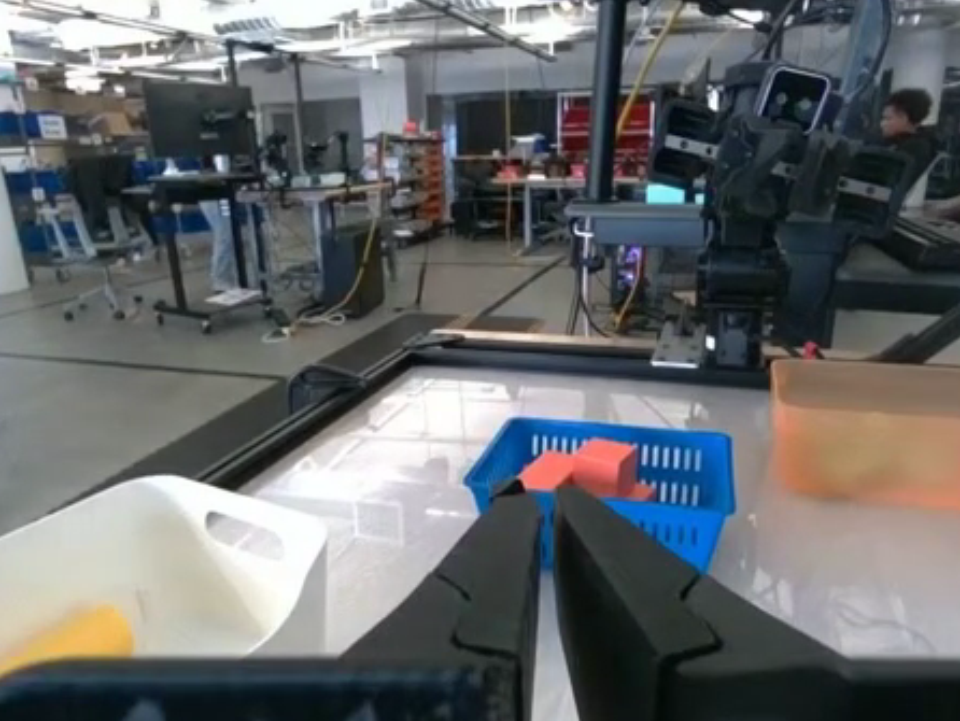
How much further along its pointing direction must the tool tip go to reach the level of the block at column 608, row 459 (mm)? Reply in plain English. The remaining forward travel before the fingers are even with the block at column 608, row 459 is 291mm.
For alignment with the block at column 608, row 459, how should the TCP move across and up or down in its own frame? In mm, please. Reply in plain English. To line the gripper up with the block at column 608, row 459 in its own frame, it should move 66mm right and 129mm down.
